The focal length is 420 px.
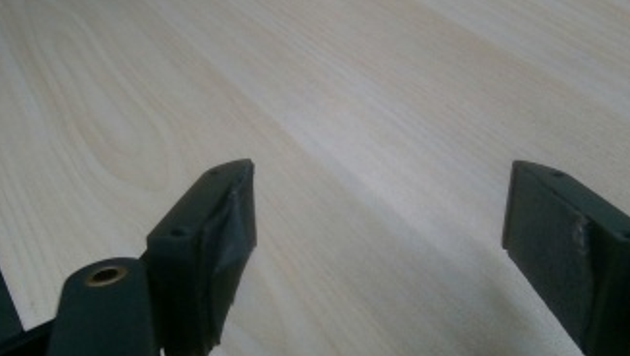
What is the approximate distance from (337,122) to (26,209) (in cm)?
12.6

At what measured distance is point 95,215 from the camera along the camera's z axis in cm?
16.2

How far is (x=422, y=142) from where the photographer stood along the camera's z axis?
0.145 m

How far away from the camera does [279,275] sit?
136mm

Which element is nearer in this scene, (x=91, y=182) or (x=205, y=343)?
(x=205, y=343)

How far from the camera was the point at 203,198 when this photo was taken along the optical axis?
0.265 ft

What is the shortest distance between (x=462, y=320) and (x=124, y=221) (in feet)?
0.395

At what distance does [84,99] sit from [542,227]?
191mm

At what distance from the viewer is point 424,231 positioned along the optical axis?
0.431ft

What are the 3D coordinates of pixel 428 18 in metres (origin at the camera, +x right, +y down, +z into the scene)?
(0.047, -0.066, 0.169)

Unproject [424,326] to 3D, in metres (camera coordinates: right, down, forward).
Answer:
(0.031, 0.042, 0.119)

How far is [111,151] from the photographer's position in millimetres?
175

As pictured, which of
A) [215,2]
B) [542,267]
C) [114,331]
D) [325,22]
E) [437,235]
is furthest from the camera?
[215,2]

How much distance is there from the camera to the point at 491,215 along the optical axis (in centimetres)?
12.8

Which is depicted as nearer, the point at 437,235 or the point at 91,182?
the point at 437,235

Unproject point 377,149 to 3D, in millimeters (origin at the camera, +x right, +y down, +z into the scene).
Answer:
(22, -10, 148)

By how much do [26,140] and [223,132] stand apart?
0.092 m

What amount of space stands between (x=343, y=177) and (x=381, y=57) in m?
0.054

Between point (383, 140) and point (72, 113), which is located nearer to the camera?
point (383, 140)

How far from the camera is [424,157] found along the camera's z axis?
5.60 inches

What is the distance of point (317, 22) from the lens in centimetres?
18.2

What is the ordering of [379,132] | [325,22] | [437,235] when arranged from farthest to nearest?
[325,22], [379,132], [437,235]

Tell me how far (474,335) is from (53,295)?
0.139 metres
